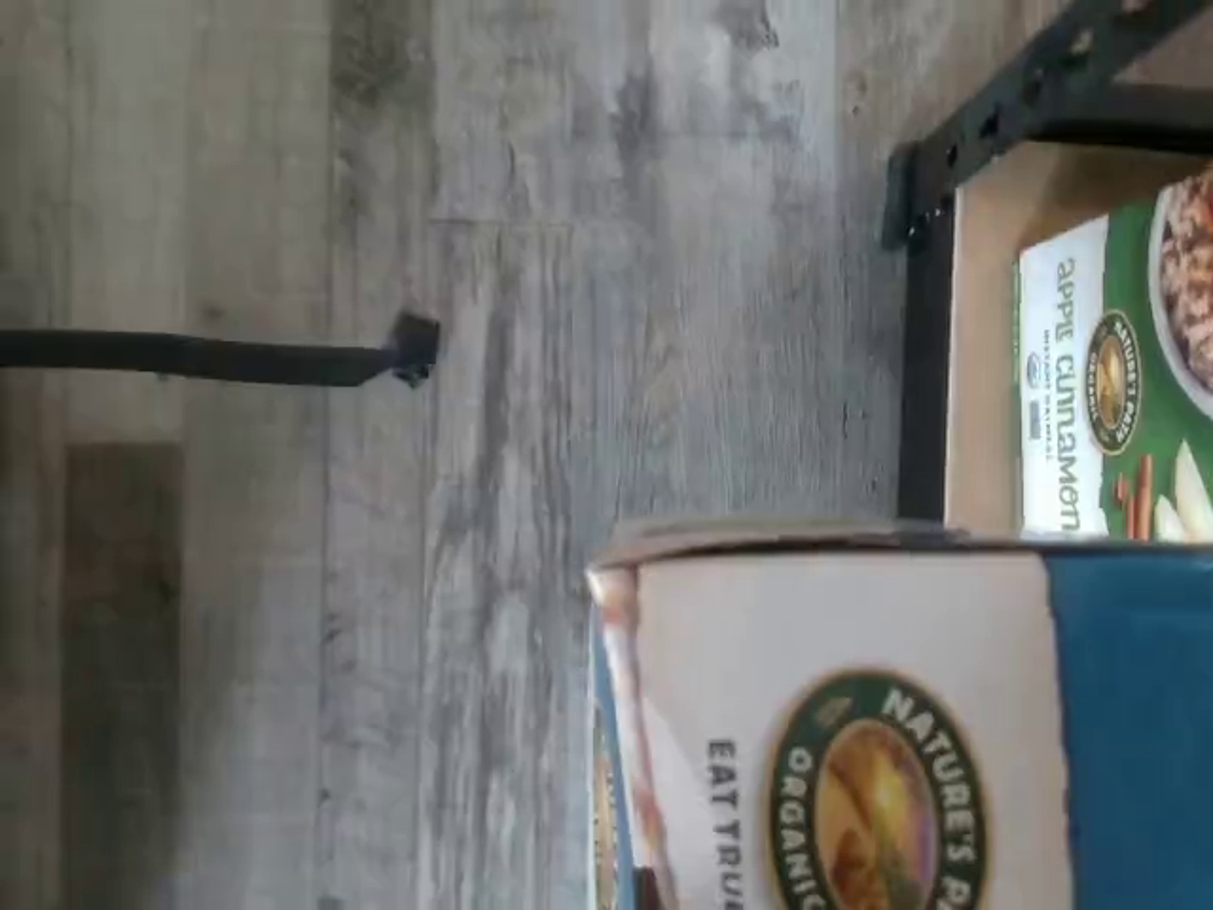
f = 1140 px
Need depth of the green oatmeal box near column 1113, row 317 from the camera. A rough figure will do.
401 mm or so.
